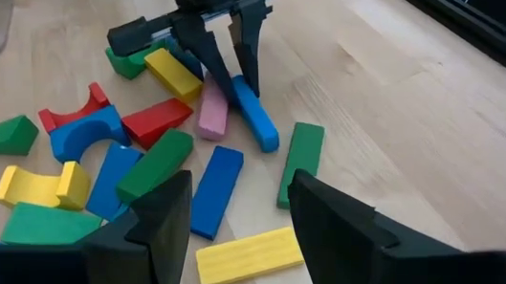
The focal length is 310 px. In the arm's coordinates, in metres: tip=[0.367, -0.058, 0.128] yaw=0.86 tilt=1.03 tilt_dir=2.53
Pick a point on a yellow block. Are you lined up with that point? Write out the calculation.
Yellow block: pixel (235, 260)
Going straight down, the gripper lands at: (262, 266)
Offset right in the picture ≈ -0.017 m
Offset up in the picture ≈ 0.005 m
Picture right, in the arm's axes = (cos(yaw), sin(yaw)) = (cos(0.86), sin(0.86)) = (0.652, 0.758)
Picture up, in the arm's axes = (-sin(yaw), cos(yaw)) = (-0.758, 0.652)
Move = offset right * picture right + offset up * picture up = -0.017 * (0.652, 0.758) + 0.005 * (-0.758, 0.652) = (-0.015, -0.010) m
Goal = tip + move = (0.367, -0.058) + (-0.015, -0.010) = (0.352, -0.068) m
Distance to move = sqrt((-0.015)^2 + (-0.010)^2) = 0.018 m
Lined up (within 0.02 m)? 0.018 < 0.02, so yes
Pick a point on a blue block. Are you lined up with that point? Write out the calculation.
Blue block: pixel (216, 186)
Going straight down, the gripper lands at: (262, 266)
Offset right in the picture ≈ -0.030 m
Offset up in the picture ≈ 0.060 m
Picture right, in the arm's axes = (cos(yaw), sin(yaw)) = (cos(0.86), sin(0.86)) = (0.652, 0.758)
Picture up, in the arm's axes = (-sin(yaw), cos(yaw)) = (-0.758, 0.652)
Move = offset right * picture right + offset up * picture up = -0.030 * (0.652, 0.758) + 0.060 * (-0.758, 0.652) = (-0.065, 0.016) m
Goal = tip + move = (0.367, -0.058) + (-0.065, 0.016) = (0.302, -0.042) m
Distance to move = sqrt((-0.065)^2 + 0.016^2) = 0.067 m
Lined up (within 0.02 m)? 0.067 >= 0.02, so no
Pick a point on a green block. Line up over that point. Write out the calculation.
Green block: pixel (307, 136)
Going straight down, the gripper lands at: (262, 266)
Offset right in the picture ≈ 0.046 m
Offset up in the picture ≈ 0.100 m
Picture right, in the arm's axes = (cos(yaw), sin(yaw)) = (cos(0.86), sin(0.86)) = (0.652, 0.758)
Picture up, in the arm's axes = (-sin(yaw), cos(yaw)) = (-0.758, 0.652)
Move = offset right * picture right + offset up * picture up = 0.046 * (0.652, 0.758) + 0.100 * (-0.758, 0.652) = (-0.046, 0.100) m
Goal = tip + move = (0.367, -0.058) + (-0.046, 0.100) = (0.321, 0.042) m
Distance to move = sqrt((-0.046)^2 + 0.100^2) = 0.110 m
Lined up to begin with (within 0.02 m)? 0.110 >= 0.02, so no
